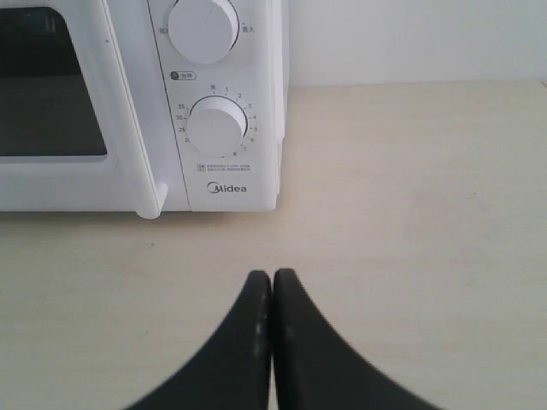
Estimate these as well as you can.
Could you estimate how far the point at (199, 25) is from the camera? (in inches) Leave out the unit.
10.8
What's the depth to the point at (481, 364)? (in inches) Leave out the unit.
11.0
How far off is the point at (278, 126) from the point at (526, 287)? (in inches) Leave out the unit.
9.4
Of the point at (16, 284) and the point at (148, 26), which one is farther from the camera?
point at (16, 284)
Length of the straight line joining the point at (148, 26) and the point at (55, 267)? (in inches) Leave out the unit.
8.8
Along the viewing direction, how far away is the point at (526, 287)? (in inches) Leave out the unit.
12.9
